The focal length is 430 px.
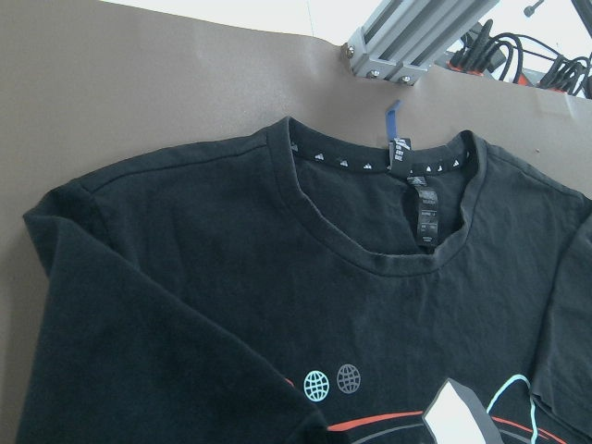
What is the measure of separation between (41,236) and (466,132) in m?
0.34

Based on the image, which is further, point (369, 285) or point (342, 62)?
point (342, 62)

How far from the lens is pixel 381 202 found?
0.33 metres

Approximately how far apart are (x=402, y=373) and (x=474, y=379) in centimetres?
6.4

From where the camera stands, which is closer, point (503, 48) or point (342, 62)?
point (342, 62)

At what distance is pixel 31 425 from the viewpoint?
0.616ft

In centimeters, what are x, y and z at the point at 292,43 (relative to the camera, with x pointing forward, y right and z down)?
(34.3, -0.3, -14.5)

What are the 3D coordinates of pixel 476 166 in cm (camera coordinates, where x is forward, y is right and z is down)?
(37.3, 15.6, -5.0)

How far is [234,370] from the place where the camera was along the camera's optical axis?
0.21 m

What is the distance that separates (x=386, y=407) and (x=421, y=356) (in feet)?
0.15

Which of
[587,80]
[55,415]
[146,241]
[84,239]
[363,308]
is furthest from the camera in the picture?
[587,80]

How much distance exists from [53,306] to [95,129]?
112 millimetres

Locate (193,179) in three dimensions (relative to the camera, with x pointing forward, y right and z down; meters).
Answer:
(0.271, -0.065, -0.028)

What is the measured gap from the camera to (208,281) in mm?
258

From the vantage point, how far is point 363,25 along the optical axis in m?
0.34

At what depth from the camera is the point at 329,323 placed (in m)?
0.28

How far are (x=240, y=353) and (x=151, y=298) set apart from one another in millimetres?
53

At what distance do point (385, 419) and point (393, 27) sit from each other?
27.1 centimetres

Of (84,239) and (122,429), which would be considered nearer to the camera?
(122,429)

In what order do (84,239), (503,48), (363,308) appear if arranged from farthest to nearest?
(503,48) → (363,308) → (84,239)

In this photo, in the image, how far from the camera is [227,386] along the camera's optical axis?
0.674 ft

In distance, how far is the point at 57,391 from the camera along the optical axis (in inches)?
7.64

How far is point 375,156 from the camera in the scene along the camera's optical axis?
0.34 meters
